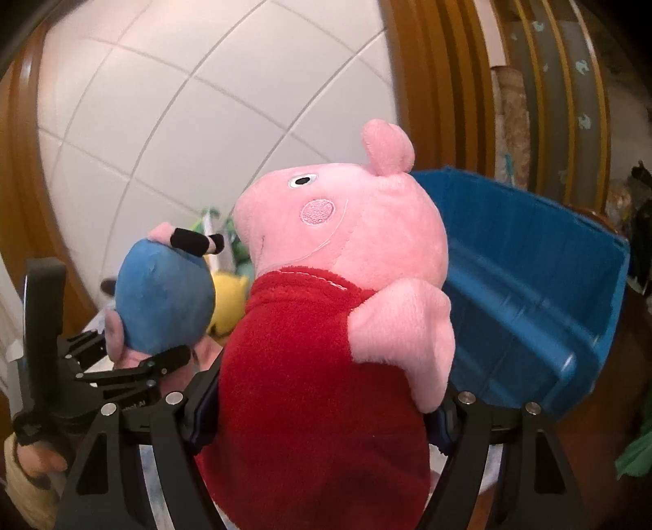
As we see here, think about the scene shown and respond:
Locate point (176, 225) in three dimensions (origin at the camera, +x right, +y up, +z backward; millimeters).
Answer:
(-517, 189, -782)

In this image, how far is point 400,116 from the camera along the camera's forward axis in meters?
0.766

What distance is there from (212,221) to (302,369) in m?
0.470

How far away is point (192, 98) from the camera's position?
584mm

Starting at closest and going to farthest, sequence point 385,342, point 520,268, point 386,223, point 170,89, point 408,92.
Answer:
point 385,342 < point 386,223 < point 520,268 < point 170,89 < point 408,92

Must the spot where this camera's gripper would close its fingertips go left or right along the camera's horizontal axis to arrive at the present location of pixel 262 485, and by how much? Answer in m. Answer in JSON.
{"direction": "left", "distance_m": 0.020}

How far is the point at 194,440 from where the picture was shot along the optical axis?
0.060 meters

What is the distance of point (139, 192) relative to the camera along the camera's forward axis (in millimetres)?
676

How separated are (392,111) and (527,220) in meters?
0.673

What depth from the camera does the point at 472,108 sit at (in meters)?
0.694

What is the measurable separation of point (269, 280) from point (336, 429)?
0.182 ft

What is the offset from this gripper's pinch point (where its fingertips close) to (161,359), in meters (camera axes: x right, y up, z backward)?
(-0.105, -0.017, -0.006)

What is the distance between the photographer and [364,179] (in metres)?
0.105

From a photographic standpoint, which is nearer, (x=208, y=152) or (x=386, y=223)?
(x=386, y=223)

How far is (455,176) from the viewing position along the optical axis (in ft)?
1.851

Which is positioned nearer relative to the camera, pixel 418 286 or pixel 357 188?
pixel 418 286

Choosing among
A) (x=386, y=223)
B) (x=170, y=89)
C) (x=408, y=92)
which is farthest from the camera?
(x=408, y=92)

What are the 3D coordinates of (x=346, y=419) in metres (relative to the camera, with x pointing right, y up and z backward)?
(0.008, -0.042, -0.066)

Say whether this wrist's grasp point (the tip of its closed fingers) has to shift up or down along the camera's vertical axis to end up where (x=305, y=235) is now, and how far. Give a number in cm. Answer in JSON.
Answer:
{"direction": "up", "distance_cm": 5.4}

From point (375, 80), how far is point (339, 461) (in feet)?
3.424

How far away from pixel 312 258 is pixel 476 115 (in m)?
1.101

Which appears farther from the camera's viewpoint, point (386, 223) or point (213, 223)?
point (213, 223)

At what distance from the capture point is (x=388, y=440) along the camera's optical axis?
65 mm

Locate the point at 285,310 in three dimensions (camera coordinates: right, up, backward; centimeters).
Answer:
(-1.1, -1.0, -8.1)

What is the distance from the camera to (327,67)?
650 millimetres

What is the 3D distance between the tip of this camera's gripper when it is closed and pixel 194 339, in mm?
119

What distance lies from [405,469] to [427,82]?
1.032 metres
